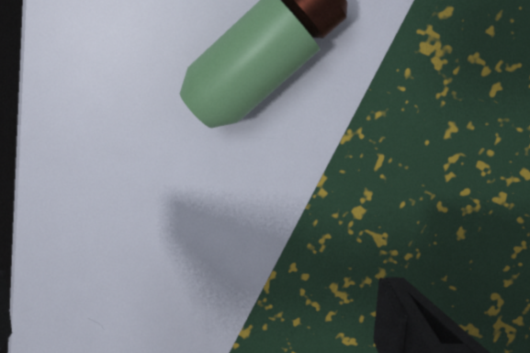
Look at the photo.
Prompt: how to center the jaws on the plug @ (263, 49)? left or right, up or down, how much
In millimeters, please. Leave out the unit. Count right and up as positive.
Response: +15, +48

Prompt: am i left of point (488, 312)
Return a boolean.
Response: true

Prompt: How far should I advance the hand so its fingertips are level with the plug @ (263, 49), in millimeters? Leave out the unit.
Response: 50

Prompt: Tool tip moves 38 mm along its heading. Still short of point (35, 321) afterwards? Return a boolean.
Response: true

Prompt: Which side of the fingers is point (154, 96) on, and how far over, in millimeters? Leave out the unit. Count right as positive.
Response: -19

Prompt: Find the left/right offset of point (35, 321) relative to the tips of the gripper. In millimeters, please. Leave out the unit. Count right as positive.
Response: -66

